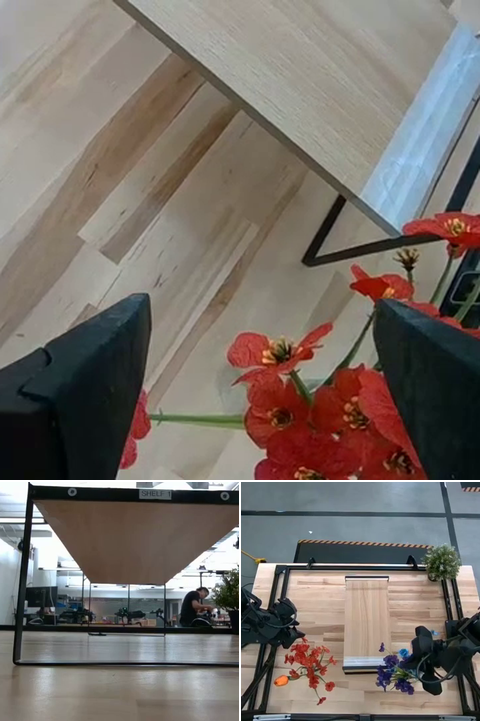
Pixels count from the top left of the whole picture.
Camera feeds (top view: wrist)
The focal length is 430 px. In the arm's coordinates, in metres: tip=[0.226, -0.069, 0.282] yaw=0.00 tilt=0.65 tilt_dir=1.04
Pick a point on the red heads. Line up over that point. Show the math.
Red heads: at (333, 411)
Spot straight below the gripper: (122, 329)
Offset right in the picture ≈ 0.046 m
Offset up in the picture ≈ -0.032 m
Picture right, in the arm's axes = (cos(yaw), sin(yaw)) = (cos(0.00), sin(0.00)) = (1.000, 0.000)
Picture up, in the arm's axes = (-sin(yaw), cos(yaw)) = (0.000, 1.000)
Move = offset right × picture right + offset up × picture up = 0.046 × (1.000, 0.000) + (-0.032) × (0.000, 1.000) = (0.046, -0.032) m
New position = tip + move = (0.226, -0.069) + (0.046, -0.032) = (0.272, -0.101) m
Length of the move = √(0.046² + (-0.032)²) = 0.056 m
Already lined up (within 0.02 m)? 0.056 ≥ 0.02, so no
